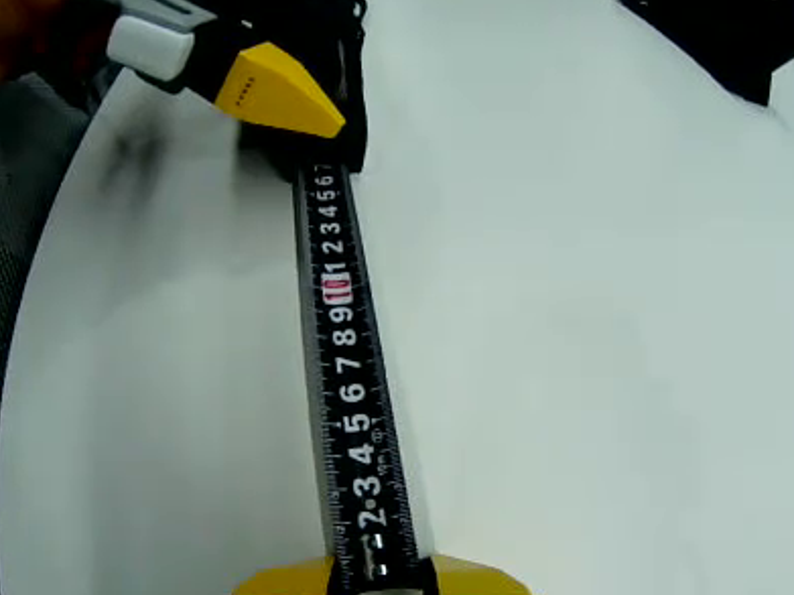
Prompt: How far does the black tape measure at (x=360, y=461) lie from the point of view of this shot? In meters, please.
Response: Depth: 0.124m.

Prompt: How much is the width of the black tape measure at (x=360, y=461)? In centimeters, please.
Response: Somewhere near 2.4cm.

